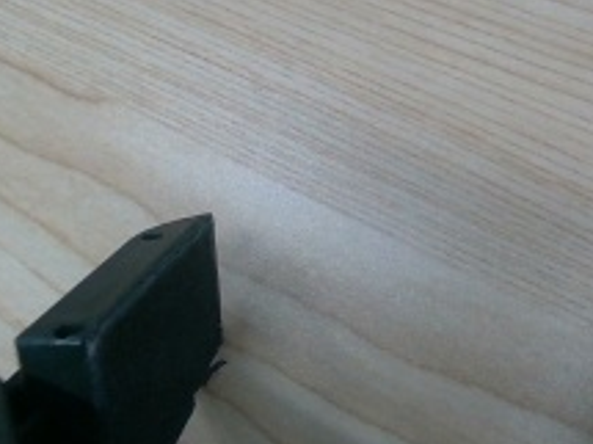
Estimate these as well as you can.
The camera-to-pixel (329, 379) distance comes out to 0.100m.
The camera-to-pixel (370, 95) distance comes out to 0.126m.
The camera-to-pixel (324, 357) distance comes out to 0.102m.
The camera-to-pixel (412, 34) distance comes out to 0.132m.
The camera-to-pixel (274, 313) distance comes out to 0.107m.
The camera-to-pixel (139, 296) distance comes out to 0.072m.
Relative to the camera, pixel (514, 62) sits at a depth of 0.125m.
